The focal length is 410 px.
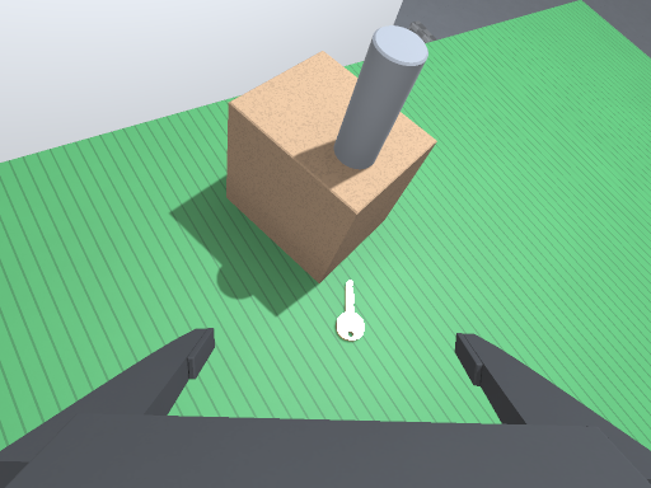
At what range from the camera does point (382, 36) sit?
6.42 inches

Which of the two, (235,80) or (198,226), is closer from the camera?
(198,226)

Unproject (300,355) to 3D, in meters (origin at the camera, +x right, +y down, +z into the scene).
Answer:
(-0.015, 0.069, 0.255)

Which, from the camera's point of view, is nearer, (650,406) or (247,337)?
(247,337)

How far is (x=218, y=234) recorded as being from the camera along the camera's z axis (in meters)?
0.281

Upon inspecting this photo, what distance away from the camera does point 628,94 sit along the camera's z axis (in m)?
0.486

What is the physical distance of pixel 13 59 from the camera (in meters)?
0.514

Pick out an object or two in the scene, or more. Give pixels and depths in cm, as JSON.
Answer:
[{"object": "box", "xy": [307, 169], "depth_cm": 20.8}, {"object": "cylinder", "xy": [379, 94], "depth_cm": 17.2}, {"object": "key", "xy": [350, 318], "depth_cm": 27.1}]

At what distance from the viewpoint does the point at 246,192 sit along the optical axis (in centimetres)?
27.0

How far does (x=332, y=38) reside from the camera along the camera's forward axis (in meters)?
0.812

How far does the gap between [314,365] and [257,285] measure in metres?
0.064

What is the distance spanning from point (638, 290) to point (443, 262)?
0.178 metres

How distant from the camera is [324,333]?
265 mm

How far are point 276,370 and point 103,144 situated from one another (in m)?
0.203

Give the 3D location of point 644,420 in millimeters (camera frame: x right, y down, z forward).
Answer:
(224, 124, 287)

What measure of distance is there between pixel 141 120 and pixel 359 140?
63.2 centimetres

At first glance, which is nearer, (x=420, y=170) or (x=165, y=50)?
(x=420, y=170)

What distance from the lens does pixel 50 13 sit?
0.496 m
